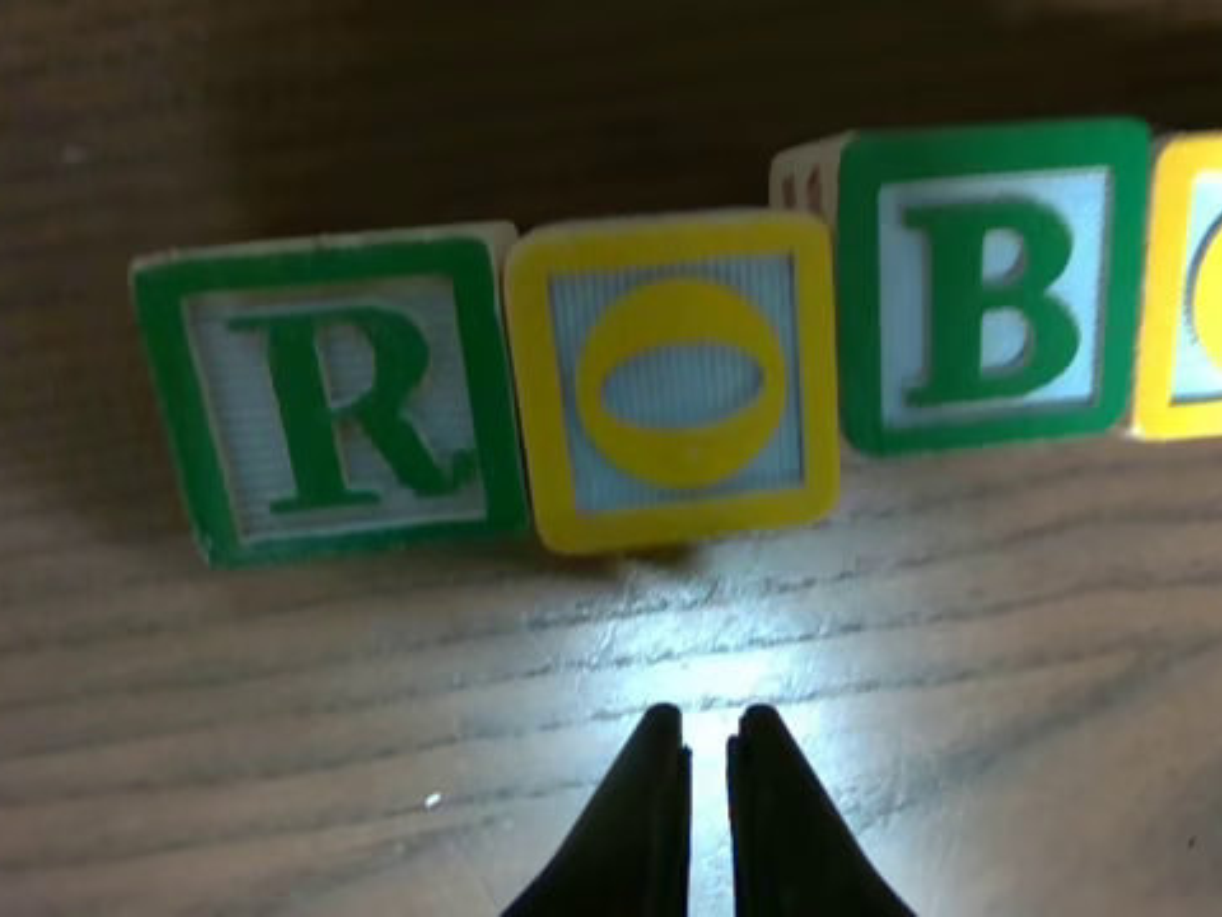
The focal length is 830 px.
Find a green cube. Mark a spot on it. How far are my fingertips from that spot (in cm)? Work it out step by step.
Where the fingertips would meet: at (695, 752), depth ≈ 9.5 cm
Green cube: at (983, 215), depth ≈ 7.6 cm
Ahead = object depth - fingertip depth = 7.6 - 9.5 = -1.9 cm
Right of the fingertips ≈ 2.7 cm
Down from the fingertips ≈ -5.6 cm
Distance = √(ahead² + right² + down²) = √((-1.9)² + 2.7² + (-5.6)²) = 6.5 cm
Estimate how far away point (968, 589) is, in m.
0.123
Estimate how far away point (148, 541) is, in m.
0.104
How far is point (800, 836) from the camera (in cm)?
6.6
